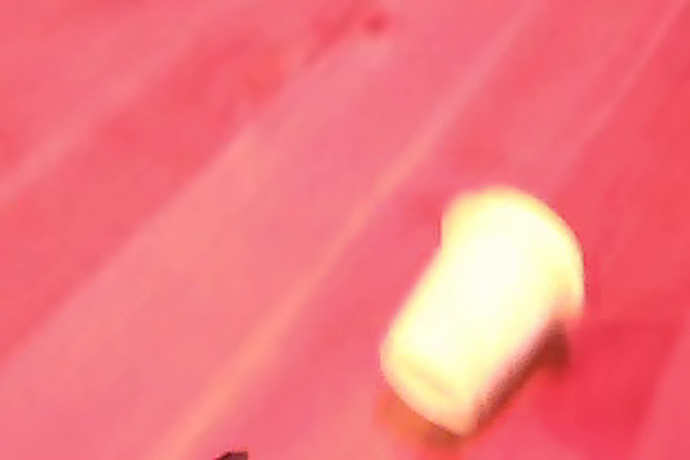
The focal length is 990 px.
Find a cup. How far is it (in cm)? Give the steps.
Position in the image: (503, 279)
Opposite edges: (434, 420), (542, 205)
Size in the image = sqrt((542 - 434)^2 + (420 - 205)^2) = 241 px
Real size ≈ 5.3 cm
Depth = focal length * real size / size in the image = 990 * 5.3 / 241 = 21.8 cm
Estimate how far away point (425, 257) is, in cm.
25.7
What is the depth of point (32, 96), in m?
0.303
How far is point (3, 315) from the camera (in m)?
0.242
